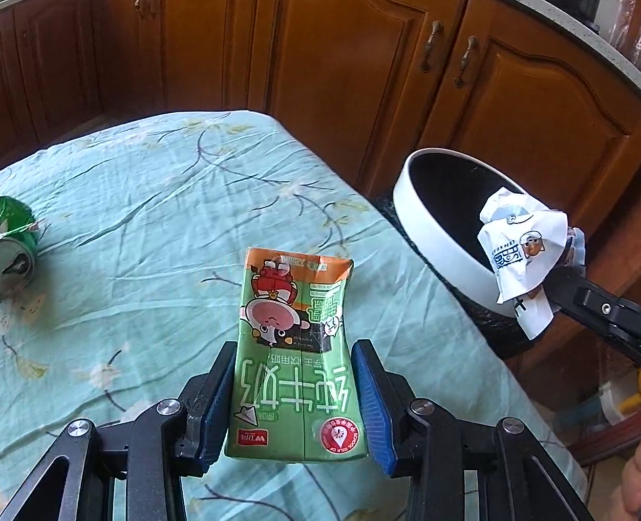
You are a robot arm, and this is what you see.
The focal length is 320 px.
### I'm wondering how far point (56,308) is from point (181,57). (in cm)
91.7 centimetres.

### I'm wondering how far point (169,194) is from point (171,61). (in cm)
85.8 centimetres.

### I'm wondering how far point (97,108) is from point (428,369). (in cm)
161.4 centimetres.

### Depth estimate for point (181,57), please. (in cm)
74.7 centimetres.

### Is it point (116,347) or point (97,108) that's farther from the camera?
Point (97,108).

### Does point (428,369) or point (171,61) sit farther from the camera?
Point (171,61).

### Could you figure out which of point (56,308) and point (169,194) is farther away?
Point (169,194).

